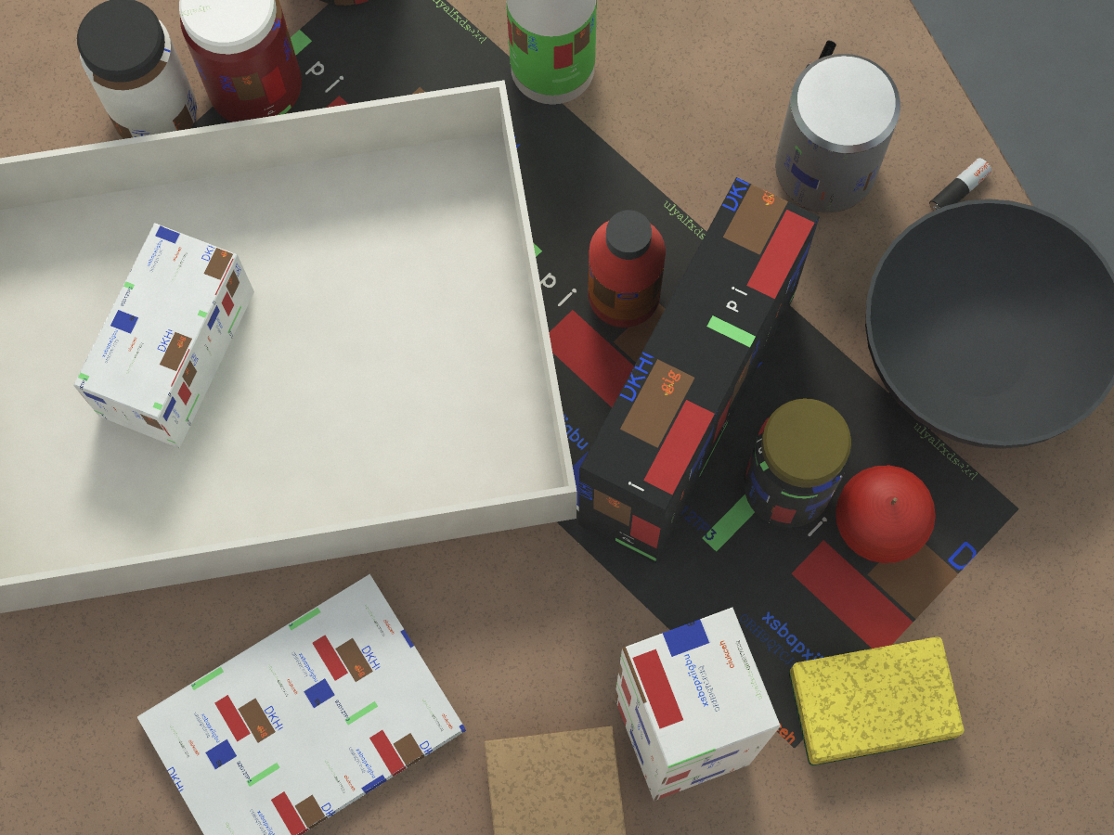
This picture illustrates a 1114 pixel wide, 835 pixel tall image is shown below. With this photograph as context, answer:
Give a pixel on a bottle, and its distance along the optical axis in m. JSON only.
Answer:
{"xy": [626, 269], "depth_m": 1.263}

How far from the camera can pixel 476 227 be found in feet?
4.497

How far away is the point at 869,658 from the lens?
1255mm

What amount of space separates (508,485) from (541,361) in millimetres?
93

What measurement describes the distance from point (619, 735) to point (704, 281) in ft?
1.017

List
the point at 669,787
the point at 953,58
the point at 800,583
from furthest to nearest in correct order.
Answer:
1. the point at 953,58
2. the point at 800,583
3. the point at 669,787

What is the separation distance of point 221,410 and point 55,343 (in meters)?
0.130

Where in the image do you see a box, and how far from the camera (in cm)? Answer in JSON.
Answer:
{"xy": [693, 370], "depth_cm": 118.3}

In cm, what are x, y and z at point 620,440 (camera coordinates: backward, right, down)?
(-117.1, 3.9, 1.4)

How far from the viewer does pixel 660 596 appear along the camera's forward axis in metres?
1.296

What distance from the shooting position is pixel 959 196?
1366 mm

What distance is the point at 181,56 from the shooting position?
55.73 inches

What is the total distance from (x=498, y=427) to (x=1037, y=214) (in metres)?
0.399

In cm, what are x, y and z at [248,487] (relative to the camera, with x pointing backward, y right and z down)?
(-131.7, -21.4, 4.9)

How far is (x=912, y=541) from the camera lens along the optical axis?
1255mm

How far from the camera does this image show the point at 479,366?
1.341 metres

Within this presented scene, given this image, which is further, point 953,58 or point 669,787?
point 953,58

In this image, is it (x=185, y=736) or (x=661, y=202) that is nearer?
(x=185, y=736)

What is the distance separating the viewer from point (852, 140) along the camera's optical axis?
1272 mm
